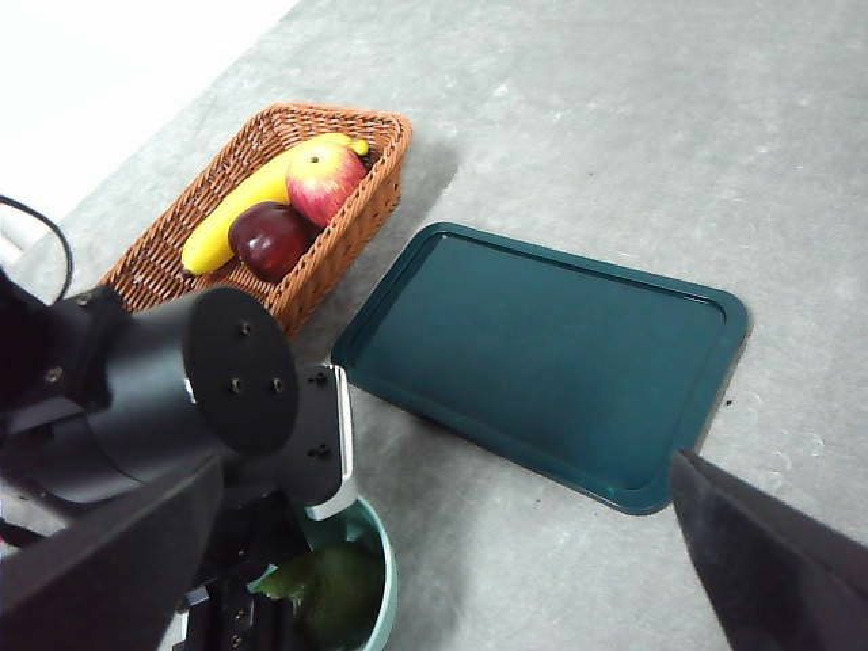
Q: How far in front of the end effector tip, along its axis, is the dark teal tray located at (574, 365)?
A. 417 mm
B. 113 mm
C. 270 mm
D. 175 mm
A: C
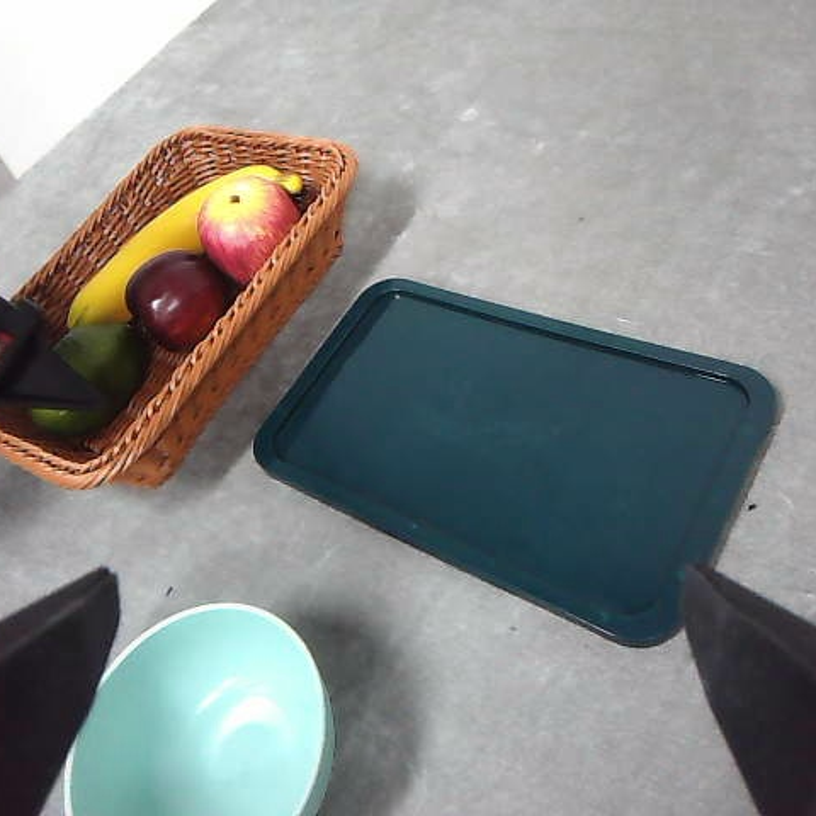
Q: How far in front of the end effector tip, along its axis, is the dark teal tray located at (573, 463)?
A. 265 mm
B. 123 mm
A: A
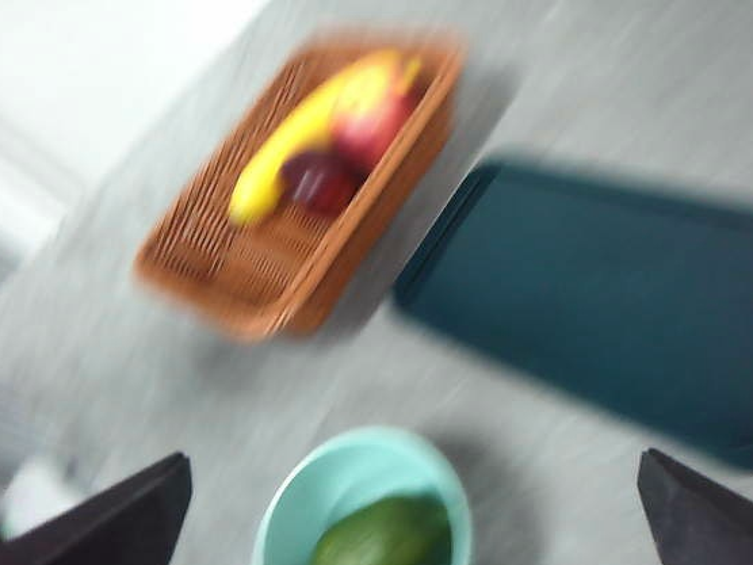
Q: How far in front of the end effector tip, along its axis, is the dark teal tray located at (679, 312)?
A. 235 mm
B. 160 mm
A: A
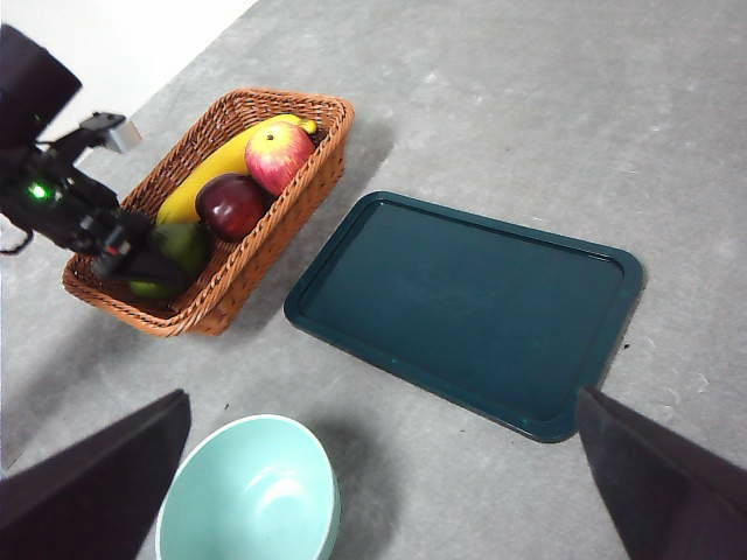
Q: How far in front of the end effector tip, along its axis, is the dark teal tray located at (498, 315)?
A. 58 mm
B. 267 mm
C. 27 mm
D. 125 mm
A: B
